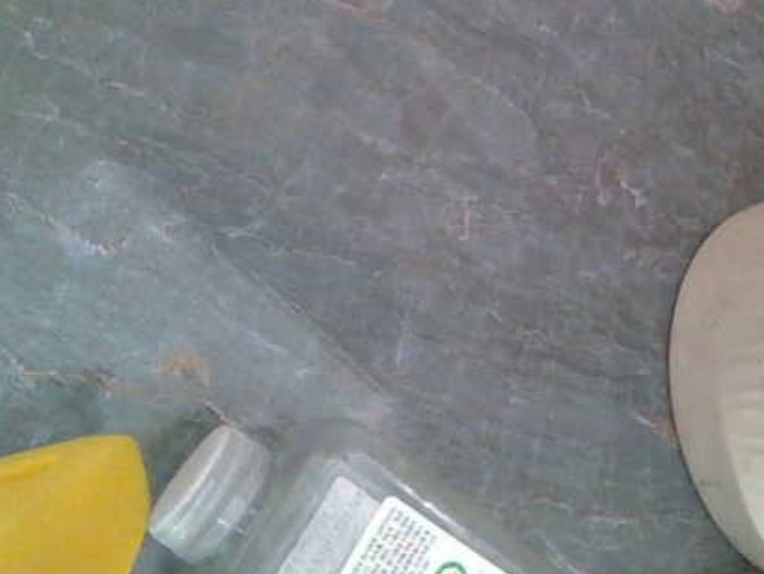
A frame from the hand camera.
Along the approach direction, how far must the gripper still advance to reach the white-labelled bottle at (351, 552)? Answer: approx. 92 mm
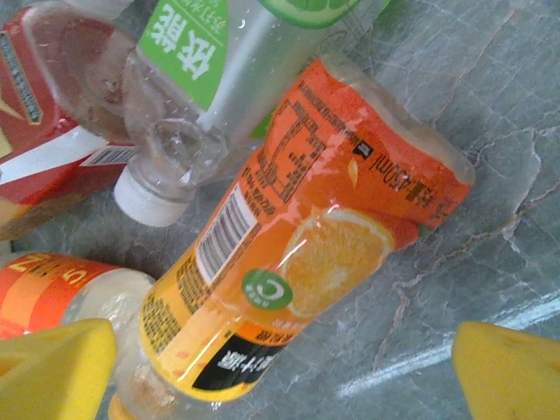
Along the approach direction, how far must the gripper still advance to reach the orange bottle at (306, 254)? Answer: approx. 15 mm
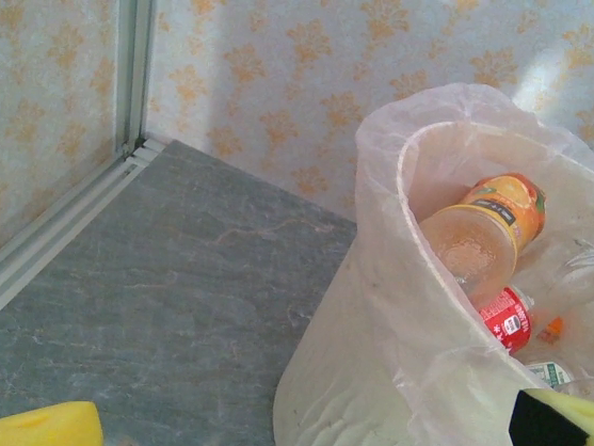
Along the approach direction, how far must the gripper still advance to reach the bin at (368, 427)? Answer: approx. 125 mm
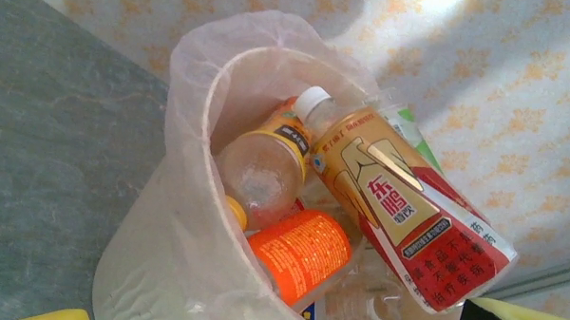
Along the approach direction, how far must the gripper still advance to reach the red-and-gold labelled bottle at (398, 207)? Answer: approx. 138 mm
